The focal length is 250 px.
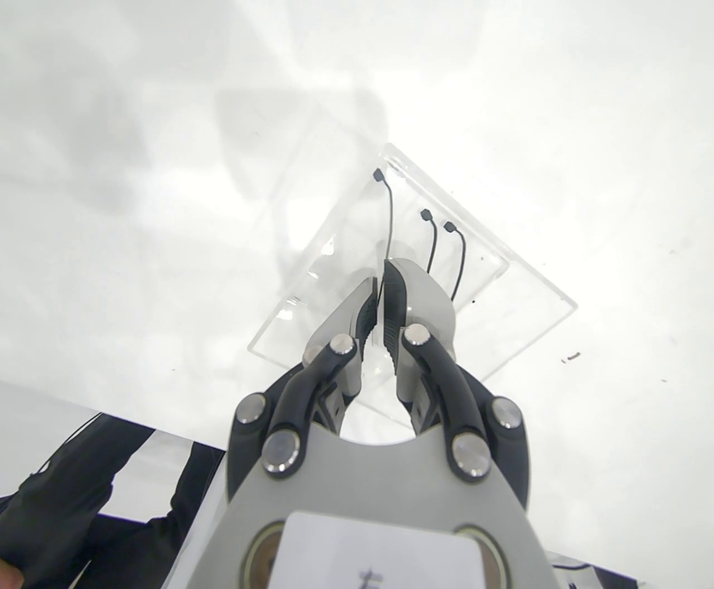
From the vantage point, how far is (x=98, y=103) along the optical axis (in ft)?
0.314

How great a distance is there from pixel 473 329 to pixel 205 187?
155 mm

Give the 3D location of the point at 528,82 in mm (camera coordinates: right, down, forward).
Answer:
(58, -75, 97)

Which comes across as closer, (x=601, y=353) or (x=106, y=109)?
(x=106, y=109)

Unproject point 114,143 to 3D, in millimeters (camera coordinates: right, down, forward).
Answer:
(-108, -54, 102)

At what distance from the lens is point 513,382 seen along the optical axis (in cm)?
16.5

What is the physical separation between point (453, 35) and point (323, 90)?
52mm

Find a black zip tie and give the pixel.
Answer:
(391,215)

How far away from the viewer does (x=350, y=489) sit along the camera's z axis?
5.4cm

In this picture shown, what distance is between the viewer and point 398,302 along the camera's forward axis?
0.101 m

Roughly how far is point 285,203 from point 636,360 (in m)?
0.230

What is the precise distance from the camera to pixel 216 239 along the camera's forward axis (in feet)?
0.392

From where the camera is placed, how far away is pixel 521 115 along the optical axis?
0.333ft

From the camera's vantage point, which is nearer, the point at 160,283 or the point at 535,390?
the point at 160,283

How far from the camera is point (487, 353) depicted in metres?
0.154

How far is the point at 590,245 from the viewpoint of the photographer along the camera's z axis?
12.6 cm

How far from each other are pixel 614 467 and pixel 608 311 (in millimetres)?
172

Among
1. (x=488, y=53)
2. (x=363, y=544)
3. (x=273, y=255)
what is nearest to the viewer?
(x=363, y=544)

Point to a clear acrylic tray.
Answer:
(536, 290)
